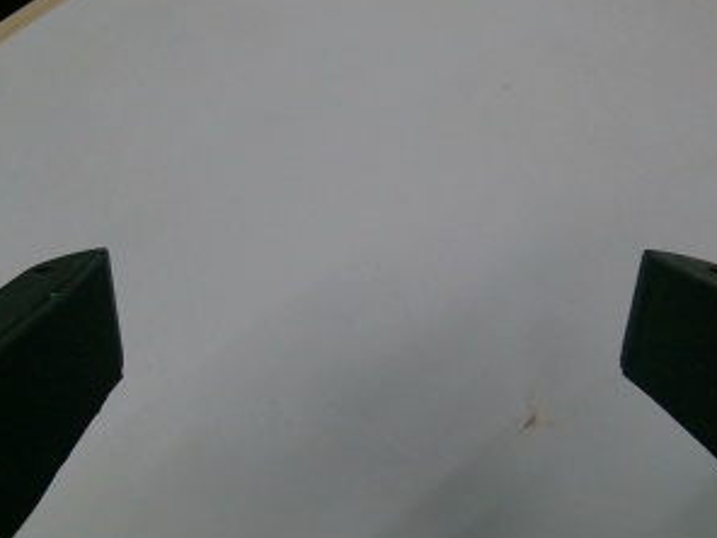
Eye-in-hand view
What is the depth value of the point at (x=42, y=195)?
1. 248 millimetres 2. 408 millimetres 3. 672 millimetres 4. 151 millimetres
1
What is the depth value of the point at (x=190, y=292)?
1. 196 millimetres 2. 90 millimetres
1
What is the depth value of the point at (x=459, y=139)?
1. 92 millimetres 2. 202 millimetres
2
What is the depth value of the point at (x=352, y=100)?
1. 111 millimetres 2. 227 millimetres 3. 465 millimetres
2
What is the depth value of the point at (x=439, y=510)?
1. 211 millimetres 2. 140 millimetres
2
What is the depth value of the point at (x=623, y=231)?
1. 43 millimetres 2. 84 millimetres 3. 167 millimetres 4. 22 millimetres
3
